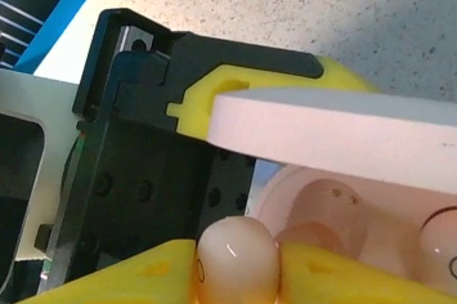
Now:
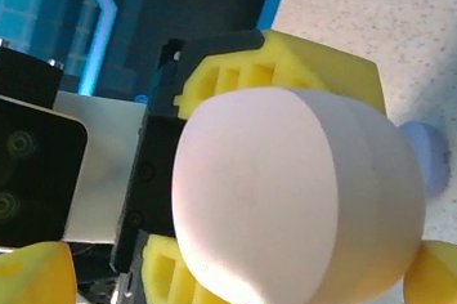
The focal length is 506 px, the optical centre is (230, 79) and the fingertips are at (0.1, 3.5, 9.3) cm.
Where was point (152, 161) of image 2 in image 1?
[111, 172]
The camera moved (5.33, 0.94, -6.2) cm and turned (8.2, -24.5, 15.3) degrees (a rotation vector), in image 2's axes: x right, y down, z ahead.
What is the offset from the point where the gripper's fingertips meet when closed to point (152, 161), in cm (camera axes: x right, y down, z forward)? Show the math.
Match in image 1: (111, 172)
Lens distortion: small
With the camera's turn undone = (111, 172) rotated by (-8.2, 24.5, -15.3) degrees = (369, 250)
Disparity in x = 369 - 152 = 217 px
Pixels from centre = 369 - 230 = 139 px
Depth = (focal length * move right - pixels from centre * move ahead) / disparity = (506 * 5.33 - 139 * (-6.2)) / 217 = (2696.98 - (-861.8)) / 217 = 3558.78 / 217 = 16.4 cm
Right of the camera = (x - centre x) * depth / focal length = (152 - 230) * 16.4 / 506 = -2.5 cm
Down from the camera = (y - centre y) * depth / focal length = (161 - 79) * 16.4 / 506 = 2.7 cm
Offset = (right, down, depth) - fingertips = (-2.5, 2.7, 16.4) - (0.1, 3.5, 9.3) = (-2.6, -0.8, 7.1) cm
Between the fingers? no
